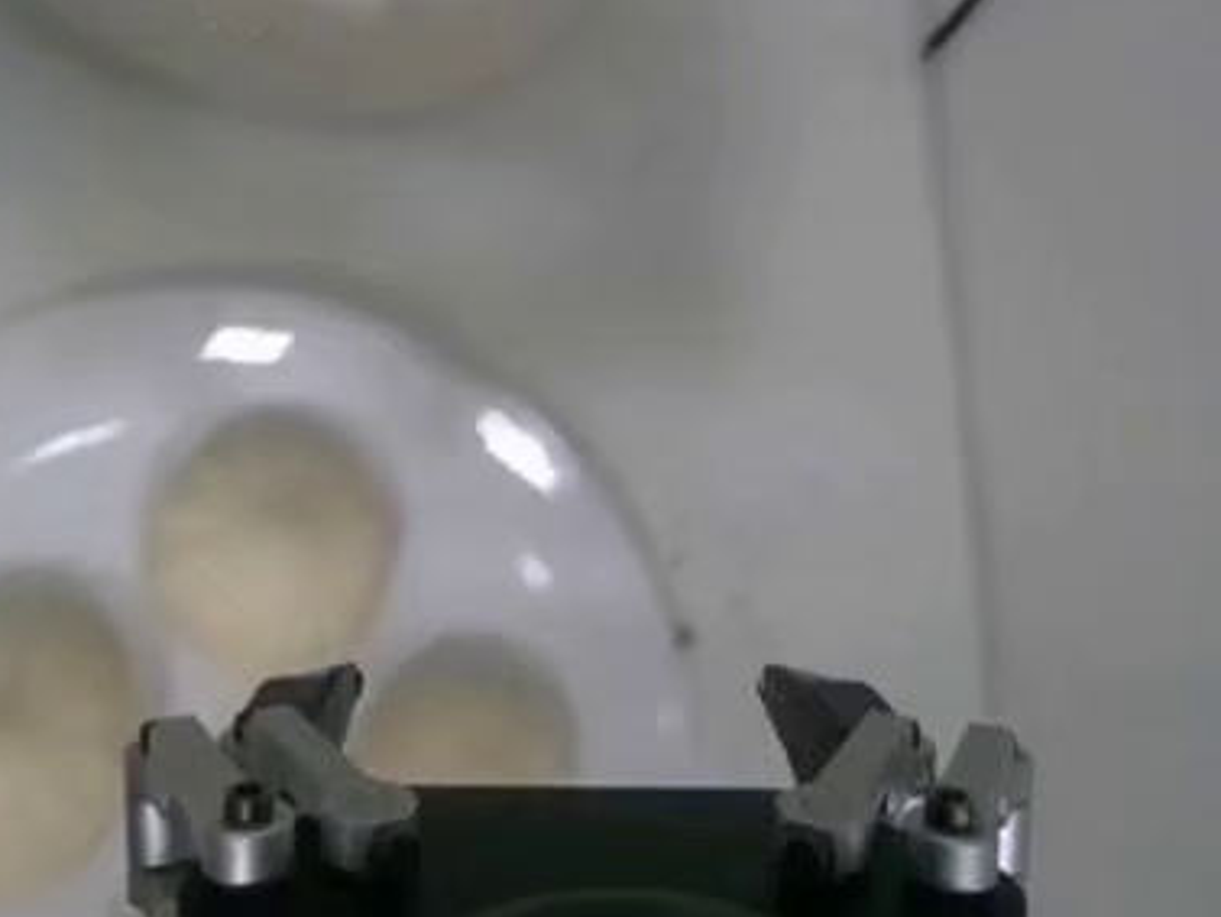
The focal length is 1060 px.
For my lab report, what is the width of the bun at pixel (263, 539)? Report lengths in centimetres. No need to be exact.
Around 8 centimetres, I'd say.

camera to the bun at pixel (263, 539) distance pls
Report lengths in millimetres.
The bun at pixel (263, 539) sits about 343 millimetres away.

